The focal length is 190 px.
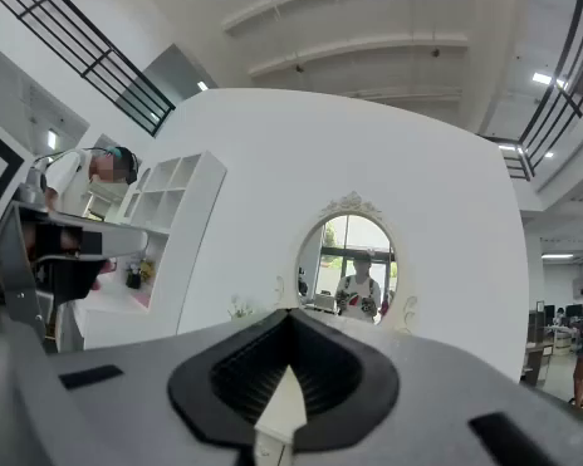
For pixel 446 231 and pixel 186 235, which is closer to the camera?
pixel 446 231

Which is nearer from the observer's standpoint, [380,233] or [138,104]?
[380,233]

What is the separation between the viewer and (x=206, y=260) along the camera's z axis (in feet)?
3.81

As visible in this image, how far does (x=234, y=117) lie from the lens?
1.66m

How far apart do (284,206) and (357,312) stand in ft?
2.13

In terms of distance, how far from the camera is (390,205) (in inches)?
32.41

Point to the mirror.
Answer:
(353, 266)

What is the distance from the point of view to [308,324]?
9.2 centimetres

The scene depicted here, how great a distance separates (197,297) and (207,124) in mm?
1816

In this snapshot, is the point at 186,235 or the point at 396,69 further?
the point at 396,69

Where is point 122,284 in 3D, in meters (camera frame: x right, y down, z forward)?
(-1.335, 0.436, 1.192)

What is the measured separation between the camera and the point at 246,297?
3.117ft

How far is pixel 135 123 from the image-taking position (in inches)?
93.98

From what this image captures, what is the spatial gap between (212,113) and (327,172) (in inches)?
70.90

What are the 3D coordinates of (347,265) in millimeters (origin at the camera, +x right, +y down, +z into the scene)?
(253, 150, 840)

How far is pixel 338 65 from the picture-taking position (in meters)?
3.40

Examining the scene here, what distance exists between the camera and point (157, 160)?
206.3 centimetres

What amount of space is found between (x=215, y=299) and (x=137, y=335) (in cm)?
51.0
